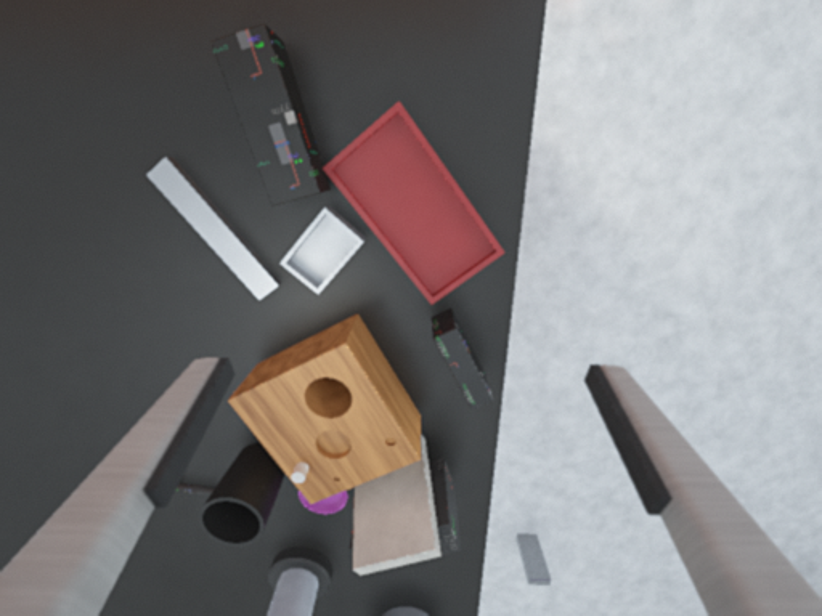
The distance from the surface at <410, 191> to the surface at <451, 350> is 0.16 m.
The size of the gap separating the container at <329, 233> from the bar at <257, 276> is 0.02 m.
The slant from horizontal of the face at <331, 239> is 0 deg.
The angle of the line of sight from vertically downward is 20 deg.
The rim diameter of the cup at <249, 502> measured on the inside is 0.06 m.
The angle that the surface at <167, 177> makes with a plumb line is 89 deg.
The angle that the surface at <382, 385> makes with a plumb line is 1 deg.
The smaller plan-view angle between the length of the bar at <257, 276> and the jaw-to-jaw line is 53 deg.
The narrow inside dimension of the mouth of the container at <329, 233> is 0.04 m.
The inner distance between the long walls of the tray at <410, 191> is 0.08 m.
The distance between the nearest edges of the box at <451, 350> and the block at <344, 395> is 0.07 m.
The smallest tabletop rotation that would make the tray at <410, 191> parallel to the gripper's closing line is 51 deg.
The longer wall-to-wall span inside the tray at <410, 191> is 0.16 m.
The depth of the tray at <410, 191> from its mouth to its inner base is 0.01 m.
